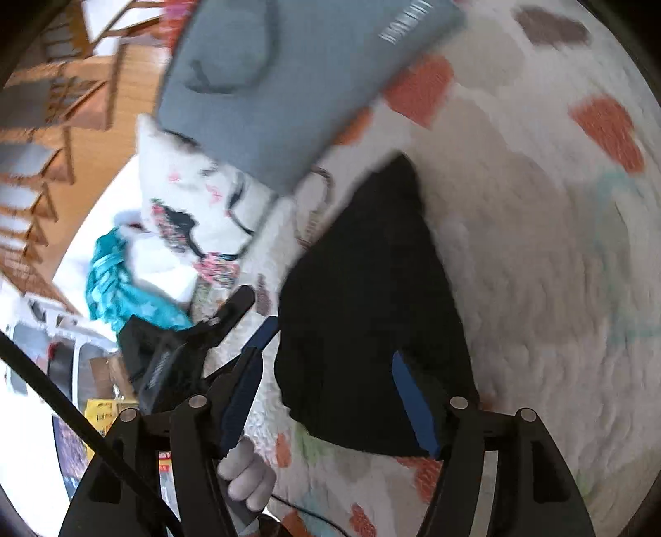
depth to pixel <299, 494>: 267 millimeters
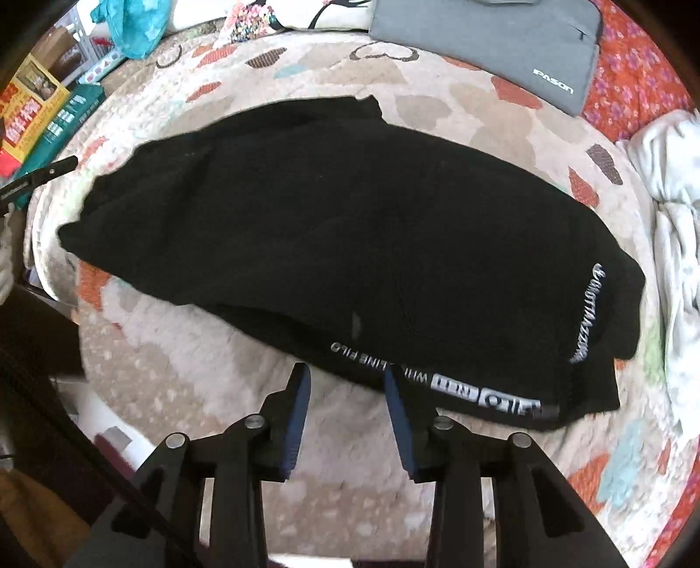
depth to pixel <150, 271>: 173 millimeters
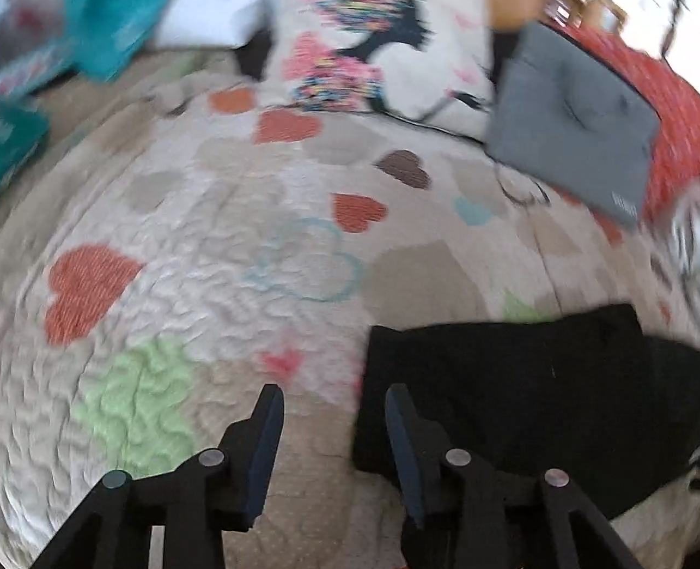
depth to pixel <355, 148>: 410 millimeters
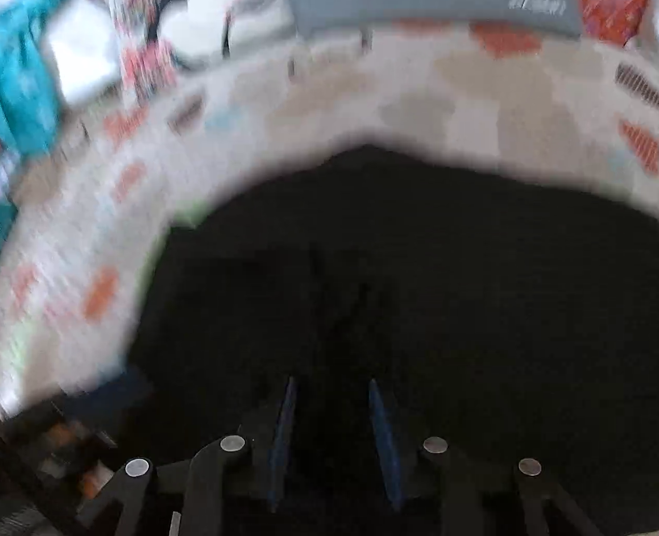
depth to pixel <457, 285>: 144 millimeters
